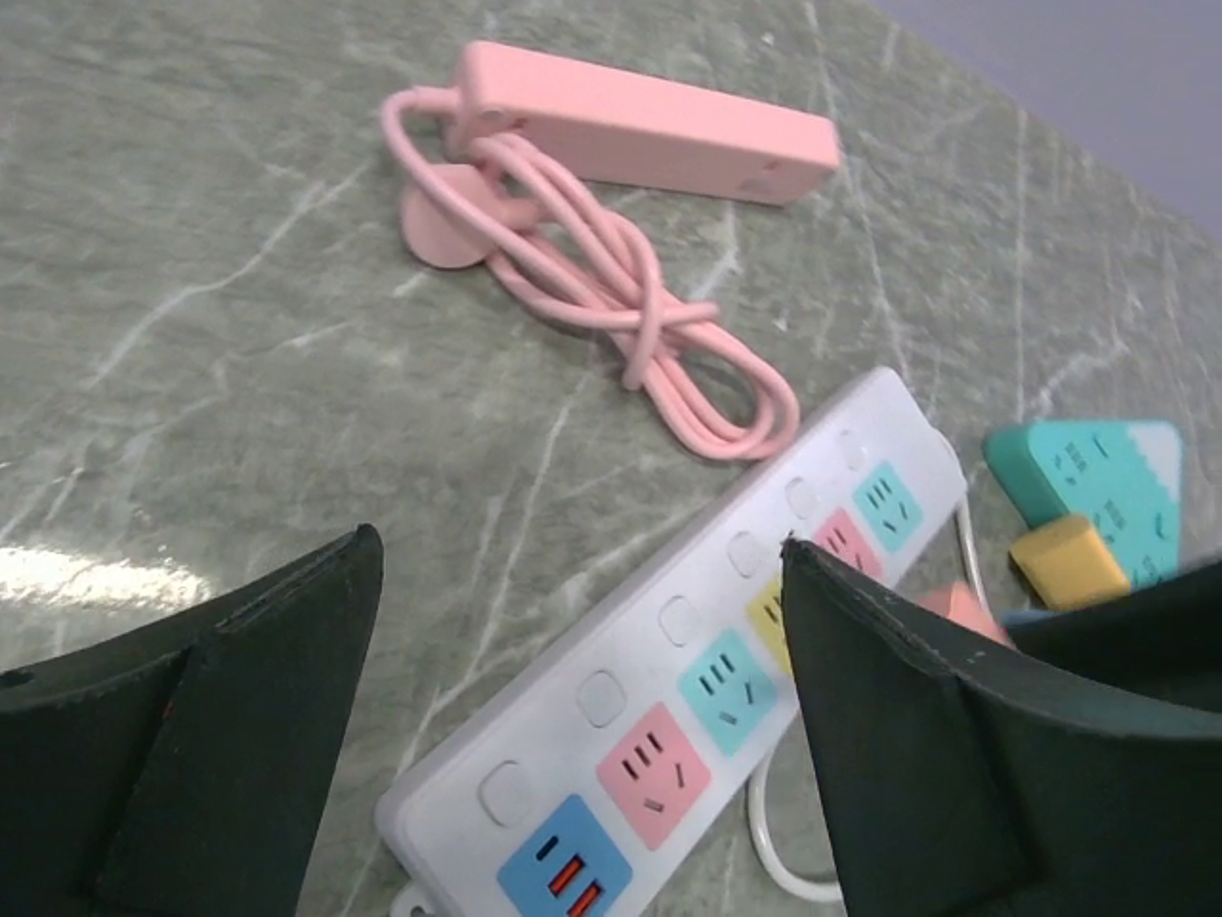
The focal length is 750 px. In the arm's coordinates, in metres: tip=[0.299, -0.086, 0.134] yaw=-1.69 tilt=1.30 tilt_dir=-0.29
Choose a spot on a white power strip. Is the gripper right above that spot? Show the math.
White power strip: pixel (562, 803)
Where the gripper would land: (404, 629)
Error right in the picture ~ 0.046 m
Error up in the picture ~ -0.052 m
Picture right, in the arm's axes = (cos(yaw), sin(yaw)) = (cos(-1.69), sin(-1.69)) = (-0.119, -0.993)
Picture up, in the arm's axes = (-sin(yaw), cos(yaw)) = (0.993, -0.119)
Move = error right * picture right + error up * picture up = 0.046 * (-0.119, -0.993) + (-0.052) * (0.993, -0.119) = (-0.057, -0.039) m
Goal = tip + move = (0.299, -0.086) + (-0.057, -0.039) = (0.242, -0.125) m
Length of the move = sqrt((-0.057)**2 + (-0.039)**2) = 0.069 m
Lined up (within 0.02 m)? 0.069 >= 0.02, so no
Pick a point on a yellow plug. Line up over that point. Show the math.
Yellow plug: pixel (1066, 562)
Where the gripper would land: (404, 629)
Error right in the picture ~ 0.342 m
Error up in the picture ~ 0.060 m
Picture right, in the arm's axes = (cos(yaw), sin(yaw)) = (cos(-1.69), sin(-1.69)) = (-0.119, -0.993)
Picture up, in the arm's axes = (-sin(yaw), cos(yaw)) = (0.993, -0.119)
Move = error right * picture right + error up * picture up = 0.342 * (-0.119, -0.993) + 0.060 * (0.993, -0.119) = (0.019, -0.347) m
Goal = tip + move = (0.299, -0.086) + (0.019, -0.347) = (0.318, -0.433) m
Length of the move = sqrt(0.019**2 + (-0.347)**2) = 0.348 m
Lined up before the move (within 0.02 m)? 0.348 >= 0.02, so no
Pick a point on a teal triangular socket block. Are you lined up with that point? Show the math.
Teal triangular socket block: pixel (1114, 472)
Where the gripper would land: (404, 629)
Error right in the picture ~ 0.392 m
Error up in the picture ~ 0.118 m
Picture right, in the arm's axes = (cos(yaw), sin(yaw)) = (cos(-1.69), sin(-1.69)) = (-0.119, -0.993)
Picture up, in the arm's axes = (-sin(yaw), cos(yaw)) = (0.993, -0.119)
Move = error right * picture right + error up * picture up = 0.392 * (-0.119, -0.993) + 0.118 * (0.993, -0.119) = (0.071, -0.403) m
Goal = tip + move = (0.299, -0.086) + (0.071, -0.403) = (0.370, -0.489) m
Length of the move = sqrt(0.071**2 + (-0.403)**2) = 0.409 m
Lined up (within 0.02 m)? 0.409 >= 0.02, so no
